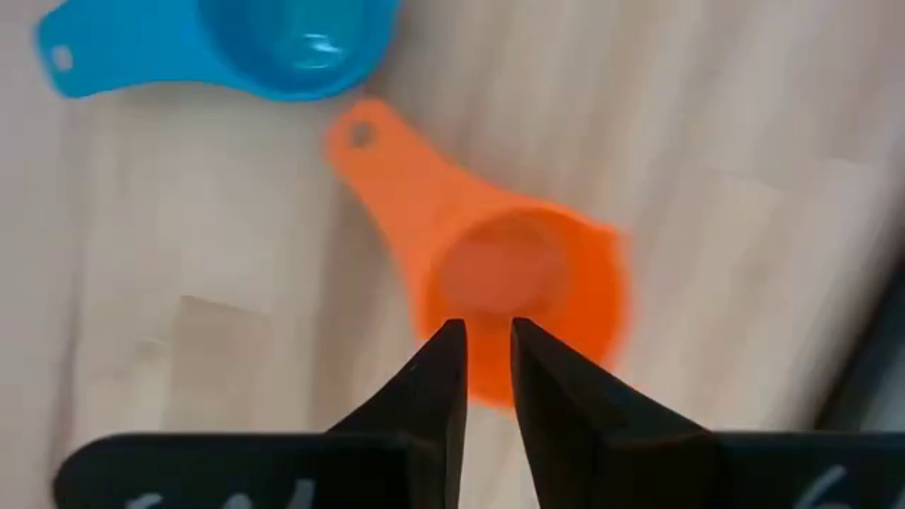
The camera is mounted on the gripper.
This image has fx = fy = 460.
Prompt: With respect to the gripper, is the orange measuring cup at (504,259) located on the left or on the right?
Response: Right

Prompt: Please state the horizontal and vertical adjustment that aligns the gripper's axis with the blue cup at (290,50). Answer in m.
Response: 0.071 meters left; 0.068 meters up

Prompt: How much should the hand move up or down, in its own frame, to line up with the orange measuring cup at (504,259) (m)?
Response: 0.025 meters down

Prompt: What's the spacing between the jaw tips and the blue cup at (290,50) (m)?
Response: 0.138 meters

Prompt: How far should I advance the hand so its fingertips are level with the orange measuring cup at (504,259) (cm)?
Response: 11.4 centimeters

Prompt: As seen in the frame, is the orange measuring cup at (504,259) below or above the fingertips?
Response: Above

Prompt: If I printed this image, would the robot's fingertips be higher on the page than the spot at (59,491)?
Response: Yes

